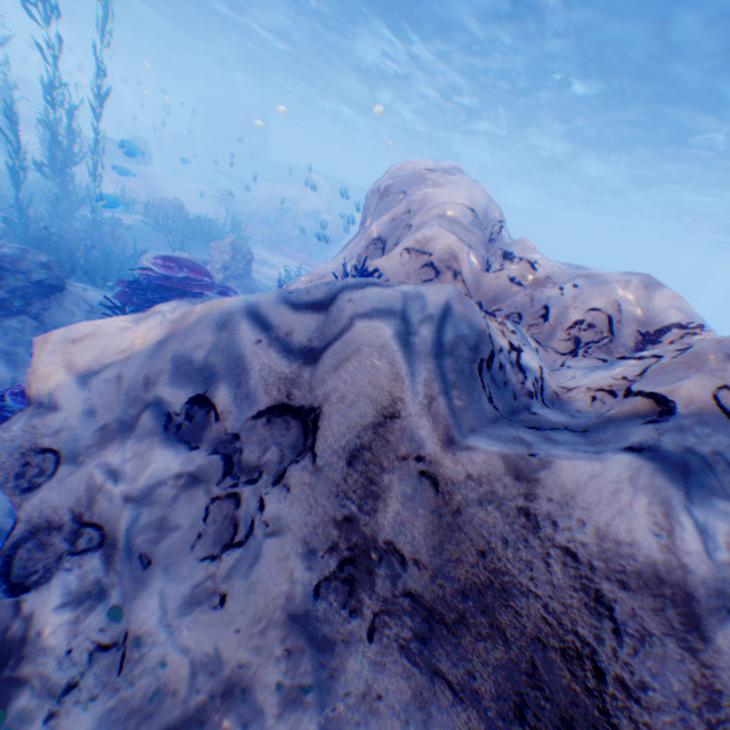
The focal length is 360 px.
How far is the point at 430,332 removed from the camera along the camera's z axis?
8.09 ft

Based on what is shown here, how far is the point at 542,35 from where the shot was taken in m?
14.9

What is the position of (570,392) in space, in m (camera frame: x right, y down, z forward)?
(1.65, 0.22, 2.92)

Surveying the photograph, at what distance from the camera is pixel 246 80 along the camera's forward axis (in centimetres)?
3722

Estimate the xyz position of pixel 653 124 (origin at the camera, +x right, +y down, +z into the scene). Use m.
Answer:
(15.09, -12.58, 19.12)

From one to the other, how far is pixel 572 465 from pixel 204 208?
3163 cm

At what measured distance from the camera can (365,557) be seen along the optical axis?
2275 millimetres

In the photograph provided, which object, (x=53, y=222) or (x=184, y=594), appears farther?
(x=53, y=222)

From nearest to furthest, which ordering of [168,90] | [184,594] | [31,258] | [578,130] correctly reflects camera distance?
[184,594], [31,258], [578,130], [168,90]

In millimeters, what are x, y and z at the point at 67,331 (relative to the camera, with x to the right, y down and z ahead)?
(-2759, -312, 3389)

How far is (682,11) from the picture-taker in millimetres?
11523

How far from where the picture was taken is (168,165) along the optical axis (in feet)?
130

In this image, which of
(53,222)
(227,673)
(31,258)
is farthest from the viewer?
(53,222)

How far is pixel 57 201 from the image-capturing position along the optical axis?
11828mm

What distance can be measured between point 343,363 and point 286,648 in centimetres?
169

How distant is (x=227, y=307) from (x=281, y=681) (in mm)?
2625

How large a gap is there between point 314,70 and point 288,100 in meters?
14.7

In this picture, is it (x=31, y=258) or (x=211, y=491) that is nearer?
(x=211, y=491)

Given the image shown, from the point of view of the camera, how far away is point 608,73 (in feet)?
52.5

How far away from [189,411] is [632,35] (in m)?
19.6

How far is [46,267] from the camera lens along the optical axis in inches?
269

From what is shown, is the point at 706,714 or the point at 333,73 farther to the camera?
the point at 333,73

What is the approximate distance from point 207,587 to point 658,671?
228cm
